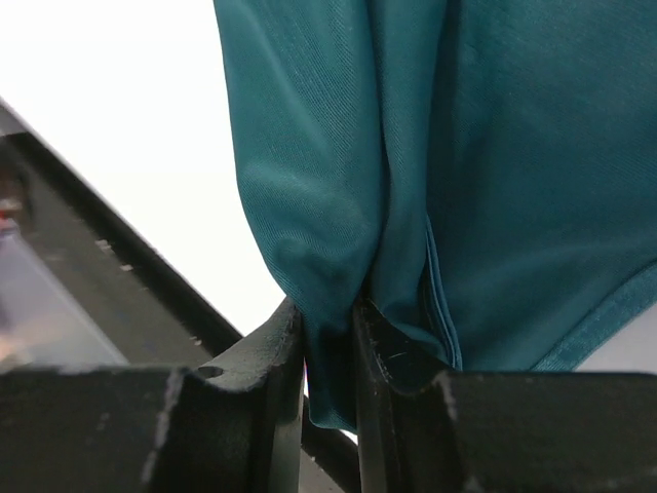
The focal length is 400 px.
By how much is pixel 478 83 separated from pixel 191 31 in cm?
12.6

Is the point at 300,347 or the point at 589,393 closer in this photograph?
the point at 589,393

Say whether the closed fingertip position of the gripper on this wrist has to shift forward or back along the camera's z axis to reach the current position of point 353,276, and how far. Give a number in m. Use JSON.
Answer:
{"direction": "back", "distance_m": 0.026}

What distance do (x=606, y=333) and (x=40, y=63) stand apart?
1.083ft

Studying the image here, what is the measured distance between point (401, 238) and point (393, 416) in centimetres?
6.7

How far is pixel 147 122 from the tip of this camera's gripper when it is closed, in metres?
0.14

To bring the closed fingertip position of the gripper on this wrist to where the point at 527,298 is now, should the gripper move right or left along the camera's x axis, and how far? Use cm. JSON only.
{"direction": "right", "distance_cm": 6.5}

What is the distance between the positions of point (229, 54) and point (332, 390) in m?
0.11

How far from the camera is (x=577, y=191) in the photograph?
0.367 feet

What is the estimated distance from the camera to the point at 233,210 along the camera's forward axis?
8.01 inches

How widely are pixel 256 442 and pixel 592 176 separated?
10.7cm

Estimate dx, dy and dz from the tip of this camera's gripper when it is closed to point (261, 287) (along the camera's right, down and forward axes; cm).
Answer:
(-3.6, 0.5, 6.6)

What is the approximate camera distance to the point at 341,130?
0.11 m

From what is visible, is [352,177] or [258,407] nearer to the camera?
[258,407]

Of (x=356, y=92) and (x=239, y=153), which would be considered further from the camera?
(x=239, y=153)

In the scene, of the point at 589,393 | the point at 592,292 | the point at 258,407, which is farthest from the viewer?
the point at 592,292

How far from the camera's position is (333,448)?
23.2cm

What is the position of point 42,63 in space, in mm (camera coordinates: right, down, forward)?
(-181, -115, 254)

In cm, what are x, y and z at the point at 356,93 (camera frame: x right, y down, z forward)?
(0.7, -4.1, 10.9)

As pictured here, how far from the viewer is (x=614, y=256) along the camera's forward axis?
0.373 ft

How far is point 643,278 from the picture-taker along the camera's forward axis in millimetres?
113

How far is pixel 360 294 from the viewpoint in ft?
0.43

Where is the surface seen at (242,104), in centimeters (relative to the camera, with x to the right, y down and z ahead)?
(-2.7, -4.4, 12.6)

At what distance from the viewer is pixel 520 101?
0.11 meters

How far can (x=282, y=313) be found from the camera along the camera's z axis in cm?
11.5

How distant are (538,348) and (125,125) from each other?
23.1 centimetres

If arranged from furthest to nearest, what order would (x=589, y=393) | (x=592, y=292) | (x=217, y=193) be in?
(x=217, y=193), (x=592, y=292), (x=589, y=393)
